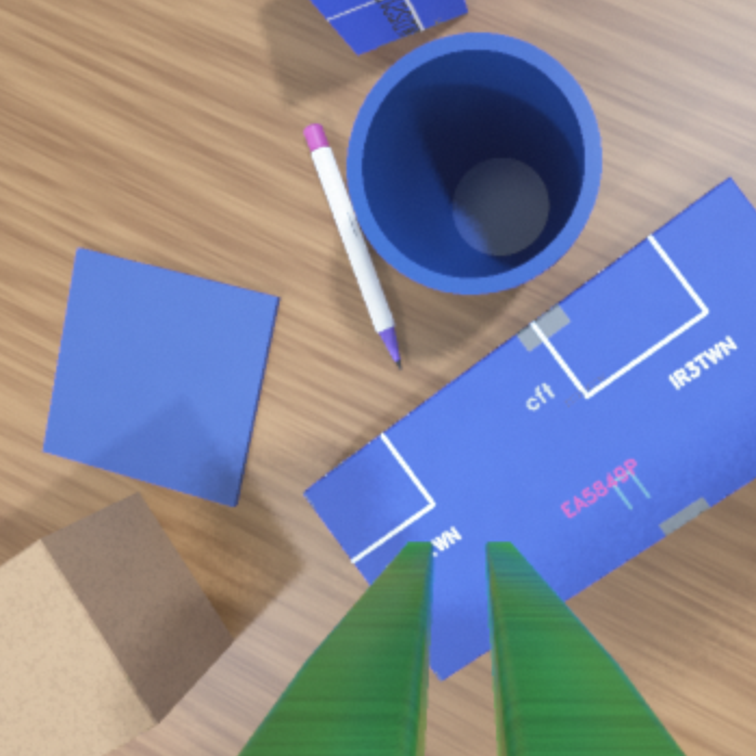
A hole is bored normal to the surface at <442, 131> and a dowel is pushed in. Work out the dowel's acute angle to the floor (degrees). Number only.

6

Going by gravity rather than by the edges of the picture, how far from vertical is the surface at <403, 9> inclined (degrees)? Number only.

0

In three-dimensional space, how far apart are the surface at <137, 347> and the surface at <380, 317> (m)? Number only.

0.106

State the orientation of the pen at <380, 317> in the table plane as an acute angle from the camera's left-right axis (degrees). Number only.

69

